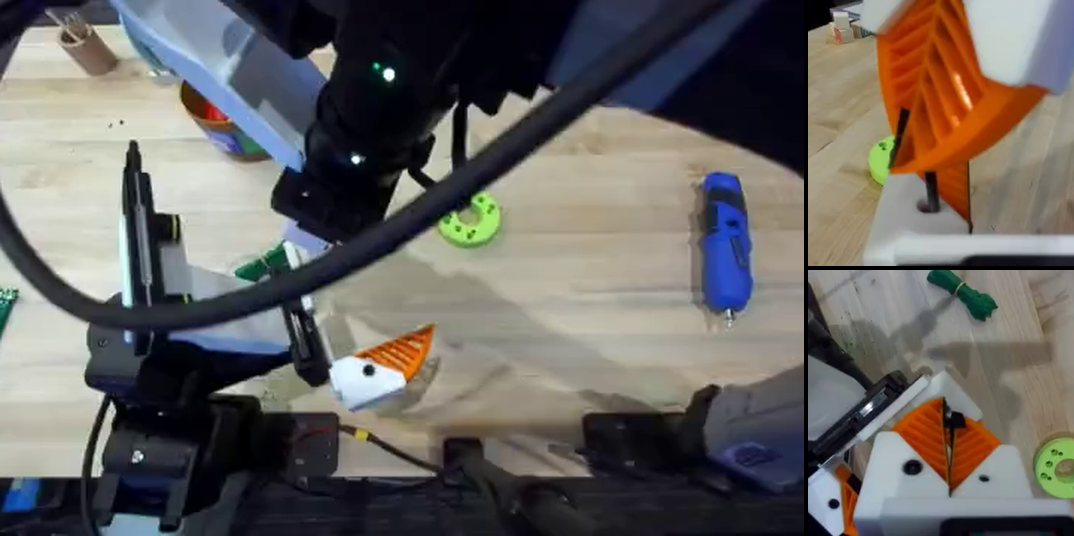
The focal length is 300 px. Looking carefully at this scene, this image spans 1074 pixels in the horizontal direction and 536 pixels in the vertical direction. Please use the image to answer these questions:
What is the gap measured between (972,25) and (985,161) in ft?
1.063

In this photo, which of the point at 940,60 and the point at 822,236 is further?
the point at 822,236

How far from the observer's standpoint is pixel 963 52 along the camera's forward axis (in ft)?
0.344

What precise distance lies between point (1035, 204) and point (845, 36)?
55.0cm

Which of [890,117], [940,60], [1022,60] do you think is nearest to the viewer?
[1022,60]

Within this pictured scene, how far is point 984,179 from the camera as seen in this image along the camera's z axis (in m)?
0.380

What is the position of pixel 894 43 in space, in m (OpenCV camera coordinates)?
(-0.022, -0.042, 0.142)

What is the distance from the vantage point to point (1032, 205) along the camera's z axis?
0.350m

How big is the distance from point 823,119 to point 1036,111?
0.348 meters

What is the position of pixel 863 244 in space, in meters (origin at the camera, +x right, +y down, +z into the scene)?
(-0.076, 0.111, 0.303)

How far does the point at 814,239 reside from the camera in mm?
307

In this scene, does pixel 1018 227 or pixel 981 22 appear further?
pixel 1018 227

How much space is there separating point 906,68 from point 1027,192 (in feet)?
0.906

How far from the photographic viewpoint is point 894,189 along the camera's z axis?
17.1 centimetres

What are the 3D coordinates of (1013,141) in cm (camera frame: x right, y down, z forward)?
(11.1, 1.2, 44.5)

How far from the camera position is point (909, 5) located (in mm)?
131

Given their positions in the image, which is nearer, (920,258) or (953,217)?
(920,258)

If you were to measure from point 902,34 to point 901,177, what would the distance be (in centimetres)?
8.0

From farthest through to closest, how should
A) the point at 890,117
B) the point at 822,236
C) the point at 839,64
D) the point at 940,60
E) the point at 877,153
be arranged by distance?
the point at 839,64 → the point at 877,153 → the point at 822,236 → the point at 890,117 → the point at 940,60

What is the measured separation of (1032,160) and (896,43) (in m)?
0.320

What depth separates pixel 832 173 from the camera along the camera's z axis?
1.238ft

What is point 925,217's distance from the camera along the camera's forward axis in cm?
14.5

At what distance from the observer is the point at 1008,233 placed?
318 mm
